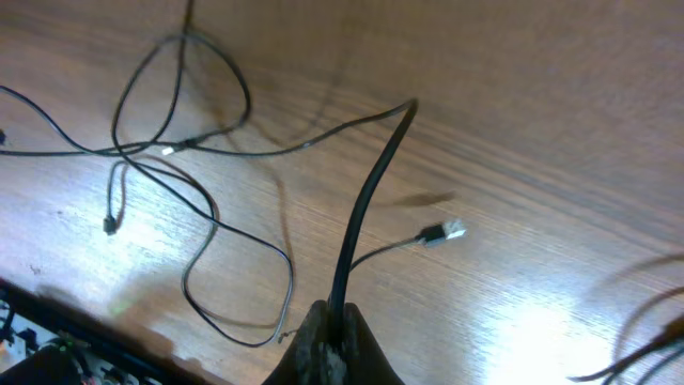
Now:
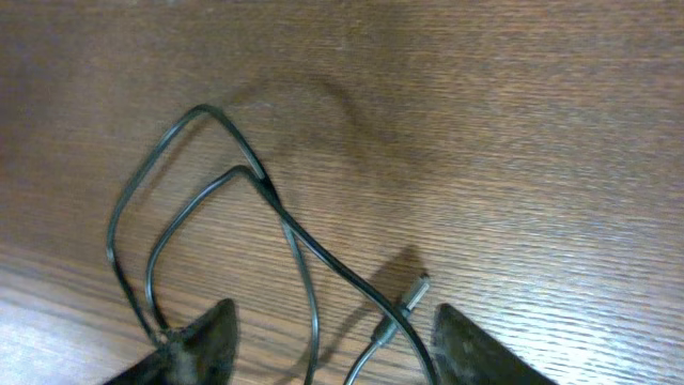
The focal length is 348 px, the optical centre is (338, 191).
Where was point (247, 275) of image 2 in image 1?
[612, 160]
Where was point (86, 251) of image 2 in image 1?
[470, 122]
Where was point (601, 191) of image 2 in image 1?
out of view
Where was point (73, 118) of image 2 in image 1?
[505, 19]
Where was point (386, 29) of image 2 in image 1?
out of view
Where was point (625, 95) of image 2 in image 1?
out of view
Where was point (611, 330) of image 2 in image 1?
out of view
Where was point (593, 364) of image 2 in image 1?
out of view
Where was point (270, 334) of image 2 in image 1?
[612, 203]
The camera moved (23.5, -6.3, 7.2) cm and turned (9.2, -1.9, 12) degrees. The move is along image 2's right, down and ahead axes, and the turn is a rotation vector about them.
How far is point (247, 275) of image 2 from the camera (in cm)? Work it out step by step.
Match in image 1: (612, 160)
Lens distortion: small
Without the rotation = (612, 160) rotated by (-9.2, 1.9, -12) degrees = (620, 157)
Shift in x = 620 - 247 = 373 px
Pixels from centre = 620 - 338 = 282 px
Depth = (focal length * move right - pixels from centre * move ahead) / shift = (348 * 23.5 - 282 * 7.2) / 373 = (8178 - 2030.4) / 373 = 6147.6 / 373 = 16.5 cm
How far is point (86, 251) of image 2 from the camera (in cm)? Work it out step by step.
Match in image 1: (470, 122)
Lens distortion: small
Without the rotation = (470, 122) rotated by (-9.2, 1.9, -12) degrees = (469, 151)
Shift in x = 469 - 86 = 383 px
Pixels from centre = 469 - 338 = 131 px
Depth = (focal length * move right - pixels from centre * move ahead) / shift = (348 * 23.5 - 131 * 7.2) / 383 = (8178 - 943.2) / 383 = 7234.8 / 383 = 18.9 cm
